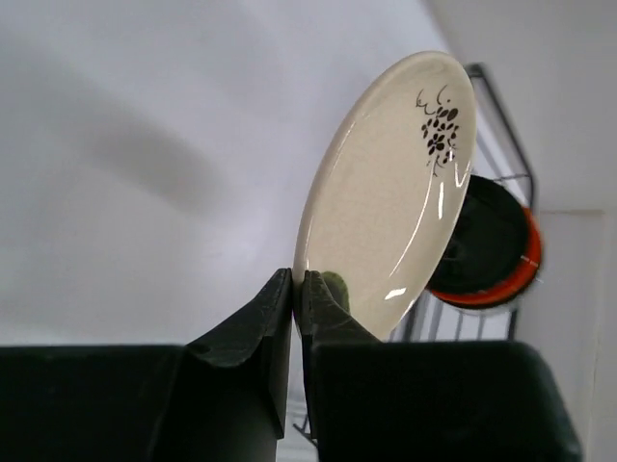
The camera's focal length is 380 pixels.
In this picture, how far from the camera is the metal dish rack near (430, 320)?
Around 54.0 cm.
